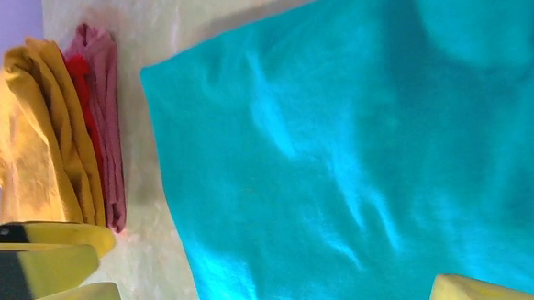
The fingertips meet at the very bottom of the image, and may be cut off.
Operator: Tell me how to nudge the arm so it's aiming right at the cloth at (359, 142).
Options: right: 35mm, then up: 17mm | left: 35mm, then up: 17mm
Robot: right: 35mm, then up: 17mm
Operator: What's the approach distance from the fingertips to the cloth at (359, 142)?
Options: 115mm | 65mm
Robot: 65mm
